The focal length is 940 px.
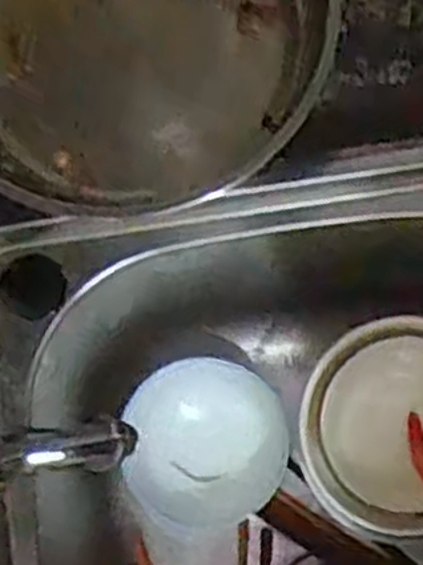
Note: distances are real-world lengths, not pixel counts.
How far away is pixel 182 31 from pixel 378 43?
112mm

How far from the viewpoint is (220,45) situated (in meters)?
0.566

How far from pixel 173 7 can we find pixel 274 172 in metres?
0.116

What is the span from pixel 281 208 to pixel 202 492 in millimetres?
219

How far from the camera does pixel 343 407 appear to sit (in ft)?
2.064

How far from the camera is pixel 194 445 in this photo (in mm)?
643

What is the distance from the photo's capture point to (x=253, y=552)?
0.645 metres

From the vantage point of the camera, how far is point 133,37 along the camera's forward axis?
1.873 ft

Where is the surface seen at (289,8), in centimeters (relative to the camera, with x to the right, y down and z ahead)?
(4.5, -15.1, 55.7)

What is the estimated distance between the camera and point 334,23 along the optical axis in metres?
0.552

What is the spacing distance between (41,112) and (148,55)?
69mm

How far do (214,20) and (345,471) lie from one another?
294mm

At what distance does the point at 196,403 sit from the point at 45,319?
0.452 feet

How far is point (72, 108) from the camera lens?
565 millimetres

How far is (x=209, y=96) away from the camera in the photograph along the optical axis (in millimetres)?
561

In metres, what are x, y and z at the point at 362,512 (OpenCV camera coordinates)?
(0.094, 0.144, 0.574)

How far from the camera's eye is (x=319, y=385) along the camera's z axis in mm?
604

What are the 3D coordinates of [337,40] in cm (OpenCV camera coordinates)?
(7.2, -13.4, 55.2)
